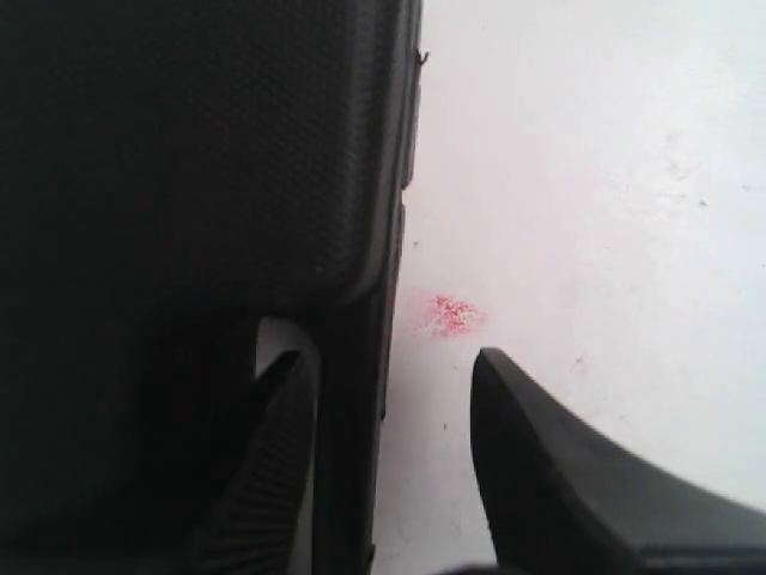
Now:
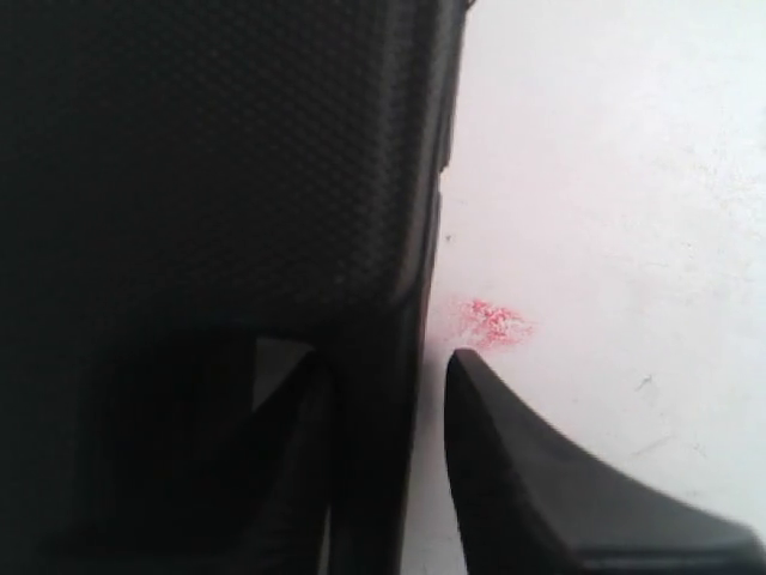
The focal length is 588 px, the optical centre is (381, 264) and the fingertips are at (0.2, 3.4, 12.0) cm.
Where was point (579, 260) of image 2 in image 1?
[522, 262]
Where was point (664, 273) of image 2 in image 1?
[590, 272]
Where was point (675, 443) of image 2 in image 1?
[604, 414]
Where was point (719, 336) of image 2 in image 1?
[636, 323]
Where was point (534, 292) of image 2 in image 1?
[486, 289]
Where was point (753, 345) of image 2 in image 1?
[664, 331]
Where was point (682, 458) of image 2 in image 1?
[610, 426]
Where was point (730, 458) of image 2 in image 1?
[651, 426]
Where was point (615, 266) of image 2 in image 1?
[551, 266]
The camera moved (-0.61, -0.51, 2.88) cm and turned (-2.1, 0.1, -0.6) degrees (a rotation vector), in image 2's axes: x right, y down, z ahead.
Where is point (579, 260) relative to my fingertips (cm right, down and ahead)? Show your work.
Match in image 1: (522, 262)
Lens distortion: small
Without the rotation = (522, 262) rotated by (2.1, -0.1, 0.6) degrees = (521, 242)
Disparity in x = 521 - 579 = -58 px
Pixels from centre = 521 - 381 = 140 px
Depth = (focal length * move right - pixels from centre * move ahead) / disparity = (588 * (-0.61) - 140 * 2.88) / (-58) = (-358.68 - 403.2) / (-58) = -761.88 / (-58) = 13.1 cm
Right of the camera = (x - centre x) * depth / focal length = (579 - 381) * 13.1 / 588 = 4.4 cm
Down from the camera = (y - centre y) * depth / focal length = (260 - 264) * 13.1 / 588 = -0.1 cm
Offset = (right, down, depth) - fingertips = (4.4, -0.1, 13.1) - (0.2, 3.4, 12.0) = (4.2, -3.5, 1.1) cm
Between the fingers? no
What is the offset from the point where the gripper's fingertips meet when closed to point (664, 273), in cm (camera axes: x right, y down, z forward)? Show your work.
Match in image 1: (590, 272)
Lens distortion: small
Without the rotation = (590, 272) rotated by (2.1, -0.1, 0.6) degrees = (589, 253)
Disparity in x = 589 - 664 = -75 px
Pixels from centre = 589 - 381 = 208 px
Depth = (focal length * move right - pixels from centre * move ahead) / disparity = (588 * (-0.61) - 208 * 2.88) / (-75) = (-358.68 - 599.04) / (-75) = -957.72 / (-75) = 12.8 cm
Right of the camera = (x - centre x) * depth / focal length = (664 - 381) * 12.8 / 588 = 6.2 cm
Down from the camera = (y - centre y) * depth / focal length = (273 - 264) * 12.8 / 588 = 0.2 cm
Offset = (right, down, depth) - fingertips = (6.2, 0.2, 12.8) - (0.2, 3.4, 12.0) = (6.0, -3.2, 0.8) cm
Between the fingers? no
